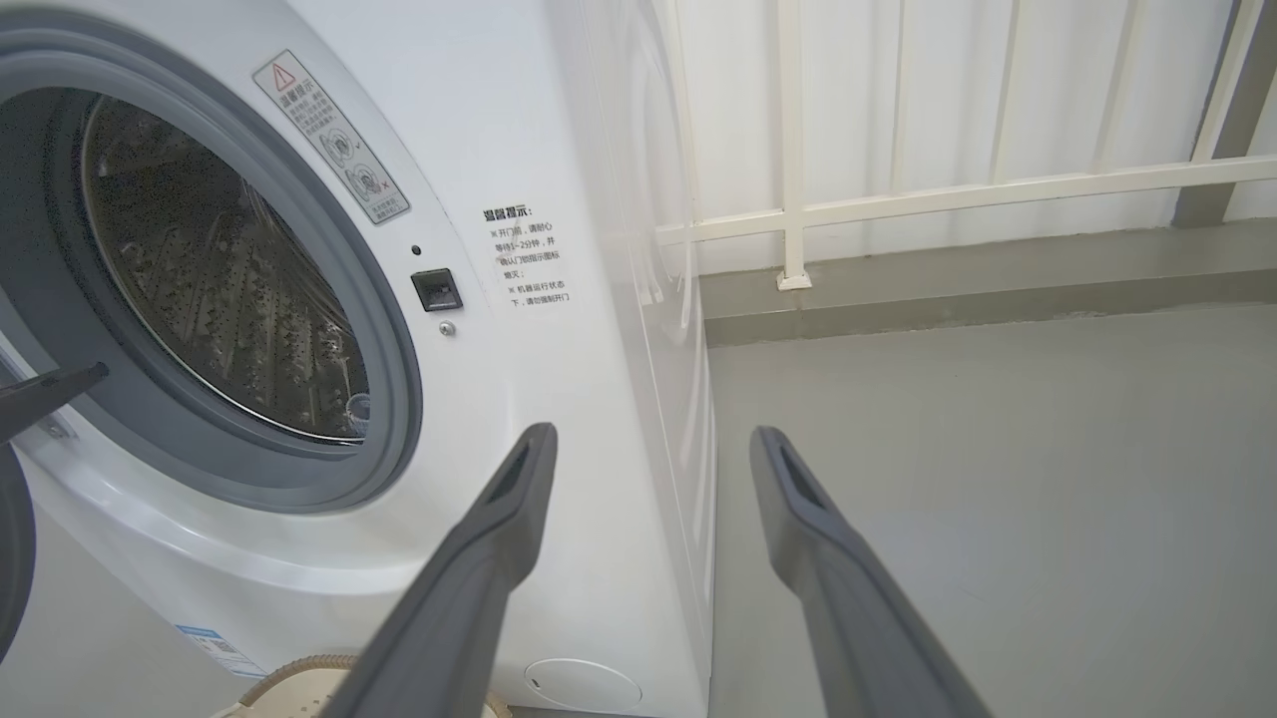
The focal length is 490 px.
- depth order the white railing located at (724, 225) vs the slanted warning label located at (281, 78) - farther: The white railing
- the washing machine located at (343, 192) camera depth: 9 in
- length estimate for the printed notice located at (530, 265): 2 in
